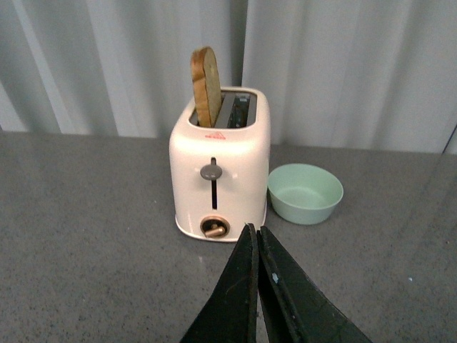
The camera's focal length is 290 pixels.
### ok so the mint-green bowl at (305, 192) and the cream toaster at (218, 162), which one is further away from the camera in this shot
mint-green bowl

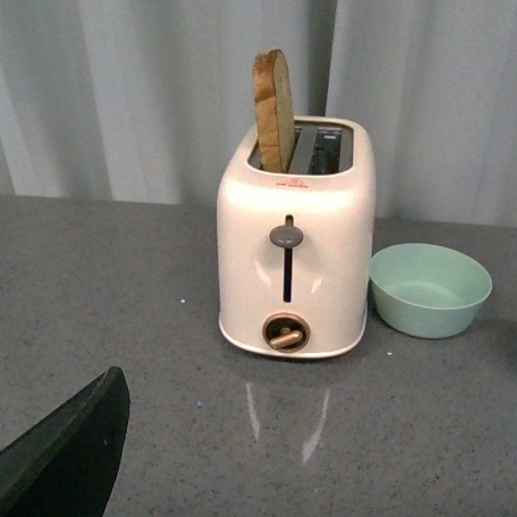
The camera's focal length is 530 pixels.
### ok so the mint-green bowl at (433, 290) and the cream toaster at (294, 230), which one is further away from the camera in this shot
mint-green bowl

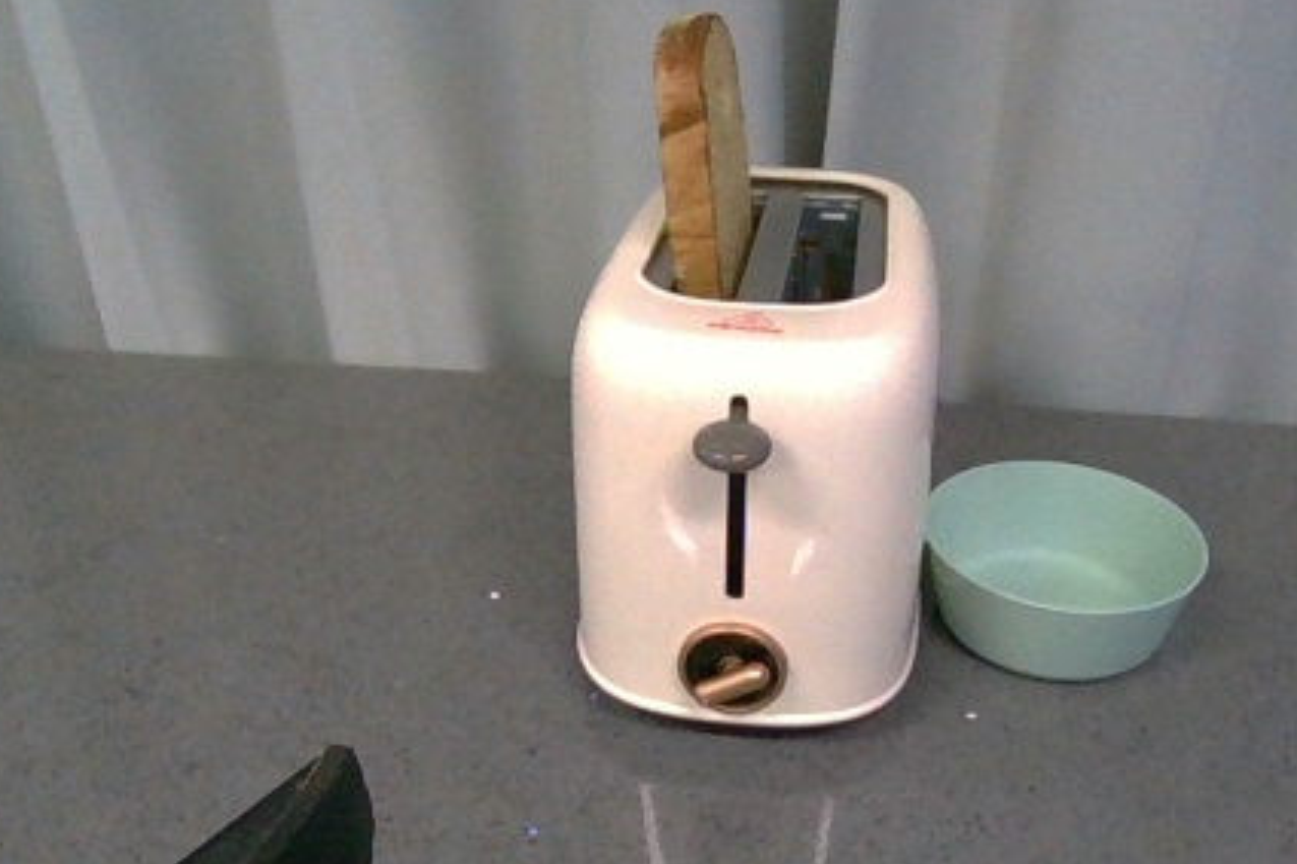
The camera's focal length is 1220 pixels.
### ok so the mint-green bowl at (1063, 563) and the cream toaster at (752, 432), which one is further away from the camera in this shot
mint-green bowl

